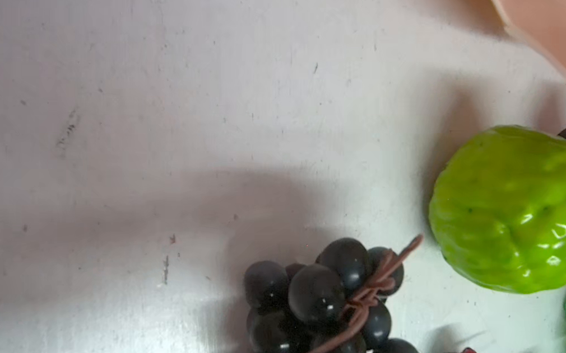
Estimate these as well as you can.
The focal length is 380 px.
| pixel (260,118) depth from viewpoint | 0.15 meters |
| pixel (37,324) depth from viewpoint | 0.12 meters |
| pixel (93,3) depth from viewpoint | 0.13 meters |
